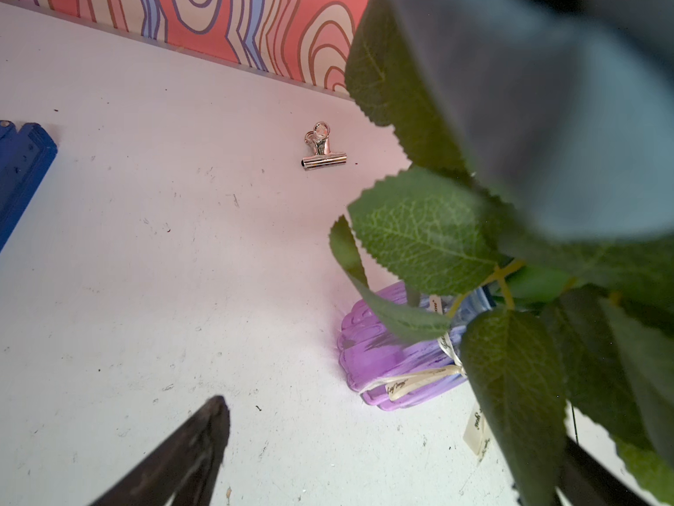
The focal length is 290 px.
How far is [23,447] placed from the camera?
0.754 feet

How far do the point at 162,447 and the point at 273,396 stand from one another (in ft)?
0.72

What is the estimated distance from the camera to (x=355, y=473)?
275 mm

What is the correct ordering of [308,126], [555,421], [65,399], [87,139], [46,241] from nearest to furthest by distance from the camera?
[555,421] → [65,399] → [46,241] → [87,139] → [308,126]

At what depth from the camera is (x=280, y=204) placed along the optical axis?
0.37 meters

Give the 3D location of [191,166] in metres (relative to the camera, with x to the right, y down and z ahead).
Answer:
(-0.164, -0.094, 0.353)

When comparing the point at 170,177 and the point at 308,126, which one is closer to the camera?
the point at 170,177

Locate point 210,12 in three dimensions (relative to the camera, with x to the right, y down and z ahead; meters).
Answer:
(-0.167, -0.301, 0.403)

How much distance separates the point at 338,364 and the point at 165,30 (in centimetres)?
46.8

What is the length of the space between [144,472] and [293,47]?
50.1 centimetres

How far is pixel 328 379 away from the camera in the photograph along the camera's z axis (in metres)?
0.30

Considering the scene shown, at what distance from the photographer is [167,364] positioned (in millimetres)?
271

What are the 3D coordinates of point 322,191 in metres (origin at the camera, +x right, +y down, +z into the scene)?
(-0.017, -0.077, 0.392)

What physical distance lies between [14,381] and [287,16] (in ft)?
1.52

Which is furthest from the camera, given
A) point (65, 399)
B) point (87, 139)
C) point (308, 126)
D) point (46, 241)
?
point (308, 126)

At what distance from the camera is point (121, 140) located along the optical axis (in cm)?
34.2

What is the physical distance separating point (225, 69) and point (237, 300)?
31.6 centimetres

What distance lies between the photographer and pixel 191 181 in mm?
346

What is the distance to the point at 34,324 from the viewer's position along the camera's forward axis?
258 mm

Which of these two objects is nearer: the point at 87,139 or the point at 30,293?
the point at 30,293

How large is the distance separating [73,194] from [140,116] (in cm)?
11.3

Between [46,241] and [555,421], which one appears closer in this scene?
[555,421]

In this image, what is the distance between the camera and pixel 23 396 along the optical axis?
24.0 centimetres
